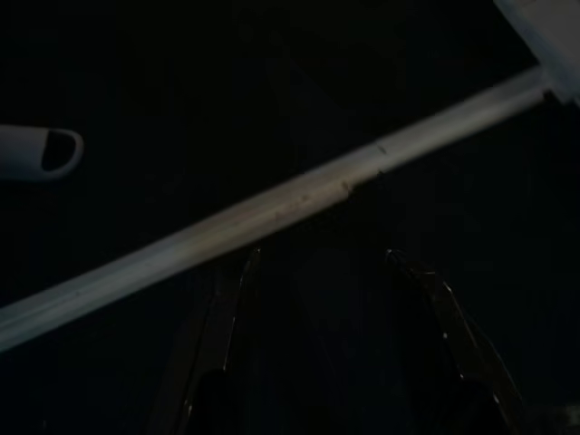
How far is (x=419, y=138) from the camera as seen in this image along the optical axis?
25.47 inches

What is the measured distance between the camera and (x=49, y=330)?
0.58m

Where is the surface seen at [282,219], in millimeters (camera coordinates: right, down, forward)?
(-17, 5, 606)

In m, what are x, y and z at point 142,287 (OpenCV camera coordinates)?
(-0.239, 0.114, 0.588)

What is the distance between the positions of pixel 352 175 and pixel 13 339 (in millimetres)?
600

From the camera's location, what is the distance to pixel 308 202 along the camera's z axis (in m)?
0.61

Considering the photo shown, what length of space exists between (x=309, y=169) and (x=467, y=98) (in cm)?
31.5

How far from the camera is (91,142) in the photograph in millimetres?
684

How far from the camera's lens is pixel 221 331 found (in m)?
0.07

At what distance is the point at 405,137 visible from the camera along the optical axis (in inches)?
25.43

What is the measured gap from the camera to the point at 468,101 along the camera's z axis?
660 mm

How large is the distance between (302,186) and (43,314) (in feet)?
1.51

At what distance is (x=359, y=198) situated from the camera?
609 mm

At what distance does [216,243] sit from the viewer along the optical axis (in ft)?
1.97

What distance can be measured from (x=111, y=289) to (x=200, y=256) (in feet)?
0.50

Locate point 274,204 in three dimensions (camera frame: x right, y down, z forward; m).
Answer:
(-0.031, -0.020, 0.615)
